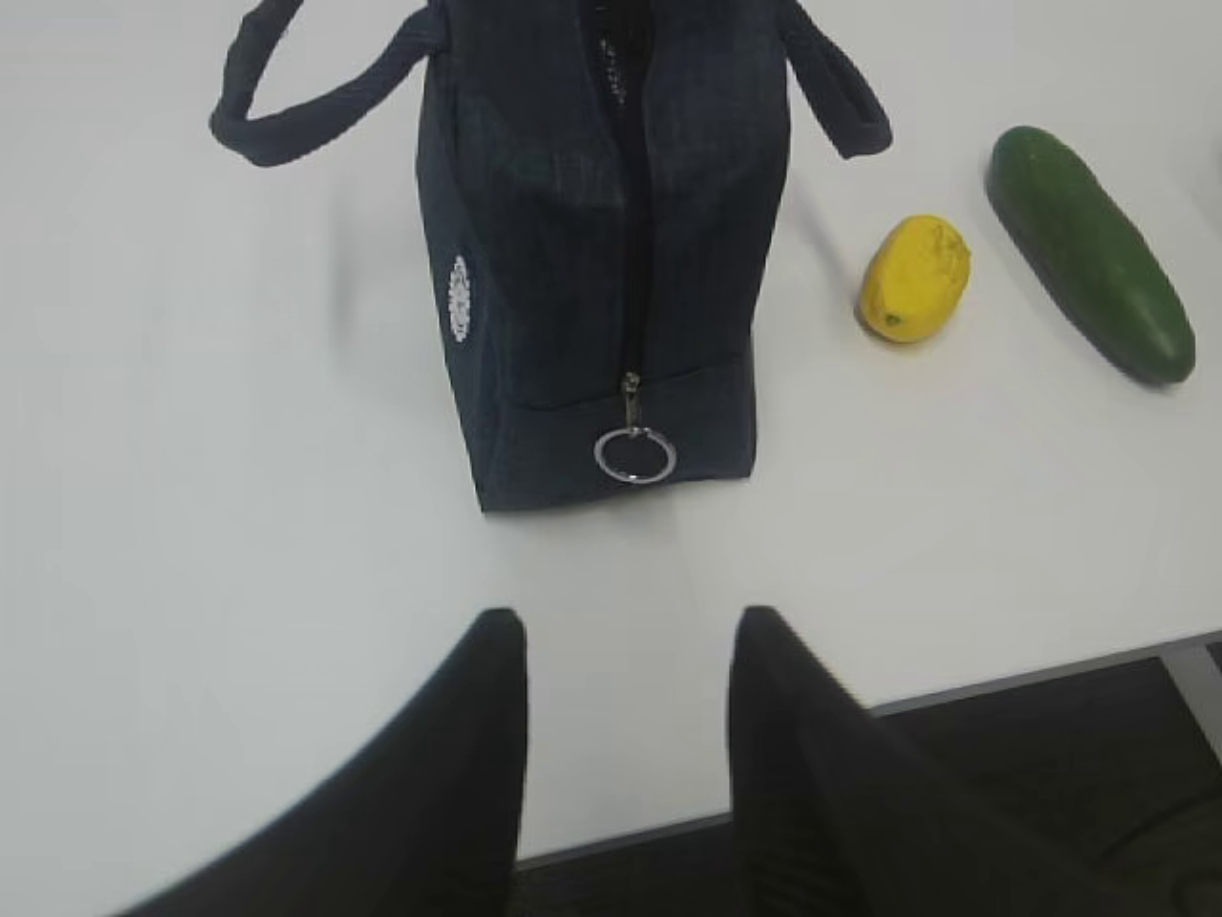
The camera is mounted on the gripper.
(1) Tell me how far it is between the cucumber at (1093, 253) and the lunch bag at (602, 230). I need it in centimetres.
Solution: 32.5
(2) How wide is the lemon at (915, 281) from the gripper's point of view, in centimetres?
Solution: 4.8
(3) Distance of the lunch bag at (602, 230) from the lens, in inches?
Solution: 12.1
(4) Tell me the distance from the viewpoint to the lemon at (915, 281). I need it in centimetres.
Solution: 48.3
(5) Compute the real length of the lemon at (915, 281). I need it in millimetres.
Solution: 72
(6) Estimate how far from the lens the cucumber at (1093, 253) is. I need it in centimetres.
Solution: 50.2
